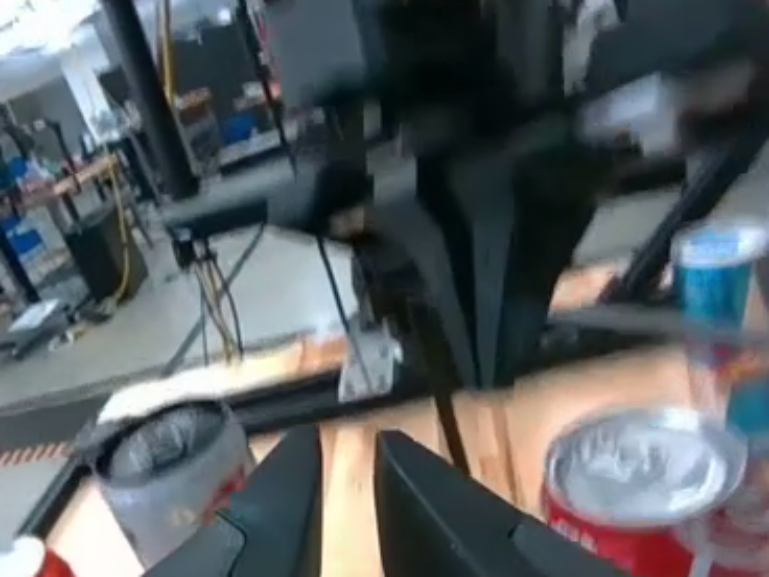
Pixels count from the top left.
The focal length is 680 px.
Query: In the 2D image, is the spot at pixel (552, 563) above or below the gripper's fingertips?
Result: Below.
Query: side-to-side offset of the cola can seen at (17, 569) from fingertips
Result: Left: 15.1cm.
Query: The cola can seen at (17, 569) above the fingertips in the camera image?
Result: No.
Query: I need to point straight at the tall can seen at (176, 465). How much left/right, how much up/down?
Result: Left: 4.8cm / down: 6.5cm.
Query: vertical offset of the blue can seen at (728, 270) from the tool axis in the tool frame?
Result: Down: 3.3cm.
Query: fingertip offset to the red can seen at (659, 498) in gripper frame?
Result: Right: 9.3cm / down: 5.0cm / forward: 6.4cm.
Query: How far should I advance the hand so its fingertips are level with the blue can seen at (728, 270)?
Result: Approximately 25.4cm.
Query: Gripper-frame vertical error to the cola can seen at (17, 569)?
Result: Down: 17.9cm.
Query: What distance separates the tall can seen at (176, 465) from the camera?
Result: Approximately 23.4cm.
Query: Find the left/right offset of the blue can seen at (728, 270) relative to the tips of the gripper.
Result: Right: 22.5cm.
